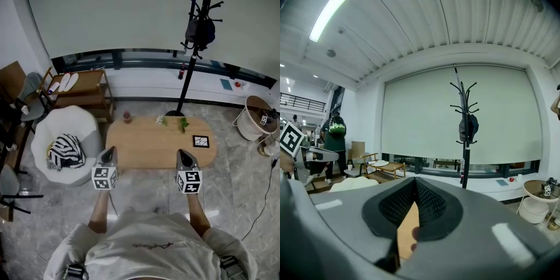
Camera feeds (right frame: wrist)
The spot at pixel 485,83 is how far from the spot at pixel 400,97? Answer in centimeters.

Estimated: 174.2 cm.

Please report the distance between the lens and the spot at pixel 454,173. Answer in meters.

It's about 1.504 m away.

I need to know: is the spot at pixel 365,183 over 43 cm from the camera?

yes

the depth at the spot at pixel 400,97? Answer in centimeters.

168.0 cm or so.

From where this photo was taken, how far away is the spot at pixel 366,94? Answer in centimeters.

Around 179.9 cm.

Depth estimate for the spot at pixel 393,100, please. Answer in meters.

Roughly 1.744 m.

